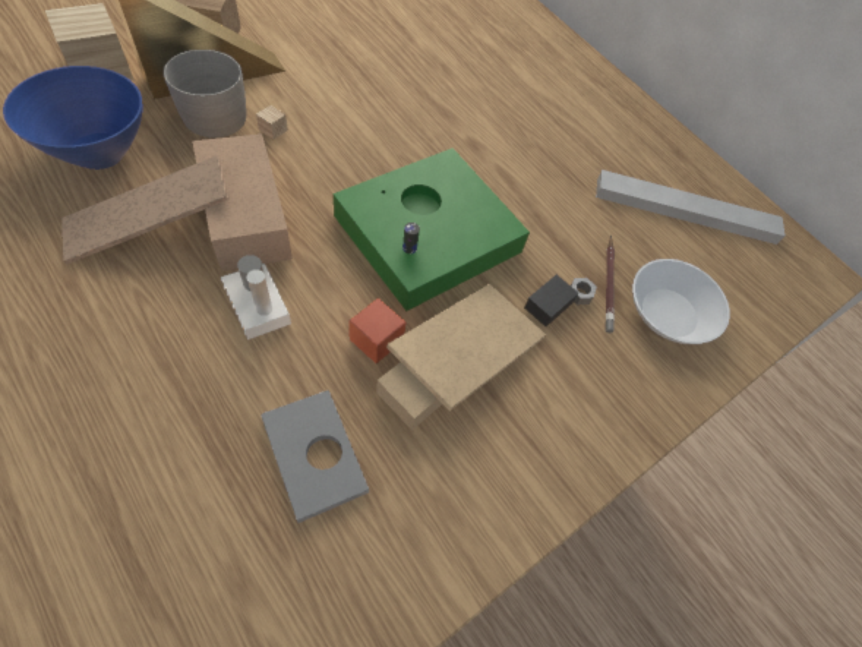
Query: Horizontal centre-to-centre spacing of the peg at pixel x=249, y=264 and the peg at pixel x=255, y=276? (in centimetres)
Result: Approximately 3.2 centimetres
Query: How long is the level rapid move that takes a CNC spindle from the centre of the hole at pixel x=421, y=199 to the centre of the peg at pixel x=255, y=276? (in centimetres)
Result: Approximately 19.9 centimetres
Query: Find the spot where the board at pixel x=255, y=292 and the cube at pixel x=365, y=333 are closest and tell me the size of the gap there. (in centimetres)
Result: Approximately 5.8 centimetres
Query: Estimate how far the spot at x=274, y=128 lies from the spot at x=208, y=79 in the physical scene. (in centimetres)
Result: Approximately 10.1 centimetres
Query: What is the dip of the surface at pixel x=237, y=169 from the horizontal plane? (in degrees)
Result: Approximately 0 deg
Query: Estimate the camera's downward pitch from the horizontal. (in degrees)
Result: Approximately 58 deg
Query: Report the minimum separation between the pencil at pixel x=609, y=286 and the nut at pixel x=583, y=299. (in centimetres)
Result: Approximately 1.4 centimetres
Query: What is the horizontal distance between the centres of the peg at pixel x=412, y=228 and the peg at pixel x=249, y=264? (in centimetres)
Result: Approximately 15.1 centimetres
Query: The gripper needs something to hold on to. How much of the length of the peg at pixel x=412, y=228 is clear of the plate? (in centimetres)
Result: Approximately 3.1 centimetres
